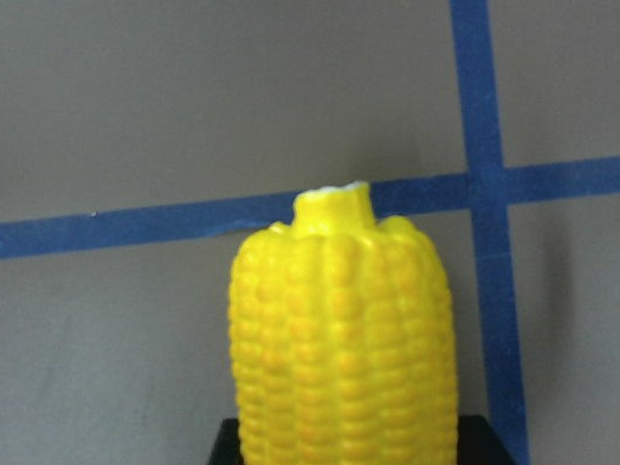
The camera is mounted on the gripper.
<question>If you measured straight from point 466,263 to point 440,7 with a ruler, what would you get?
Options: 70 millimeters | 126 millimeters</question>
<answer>70 millimeters</answer>
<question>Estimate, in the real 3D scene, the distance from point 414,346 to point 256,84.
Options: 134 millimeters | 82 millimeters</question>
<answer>82 millimeters</answer>
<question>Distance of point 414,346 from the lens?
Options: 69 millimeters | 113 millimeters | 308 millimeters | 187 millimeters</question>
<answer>113 millimeters</answer>
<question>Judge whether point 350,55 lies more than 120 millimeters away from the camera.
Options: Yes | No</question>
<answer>Yes</answer>
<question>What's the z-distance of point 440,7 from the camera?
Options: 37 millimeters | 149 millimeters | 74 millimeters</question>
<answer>149 millimeters</answer>
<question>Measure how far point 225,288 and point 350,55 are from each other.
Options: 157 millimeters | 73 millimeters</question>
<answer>73 millimeters</answer>
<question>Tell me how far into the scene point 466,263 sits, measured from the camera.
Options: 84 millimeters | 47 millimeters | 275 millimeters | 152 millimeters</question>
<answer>152 millimeters</answer>
